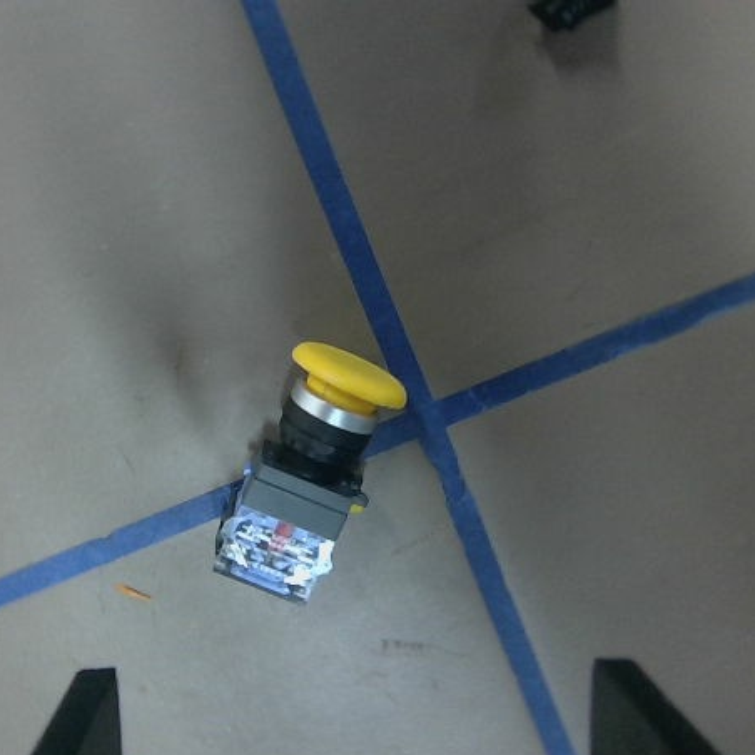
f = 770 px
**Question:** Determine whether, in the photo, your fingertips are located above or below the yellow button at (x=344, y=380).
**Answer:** Below.

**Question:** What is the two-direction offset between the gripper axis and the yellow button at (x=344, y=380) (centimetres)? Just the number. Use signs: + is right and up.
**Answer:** 0.4, 5.6

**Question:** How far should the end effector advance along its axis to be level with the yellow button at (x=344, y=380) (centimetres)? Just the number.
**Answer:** 7.7

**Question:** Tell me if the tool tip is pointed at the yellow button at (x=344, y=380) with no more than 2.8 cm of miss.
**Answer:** No.

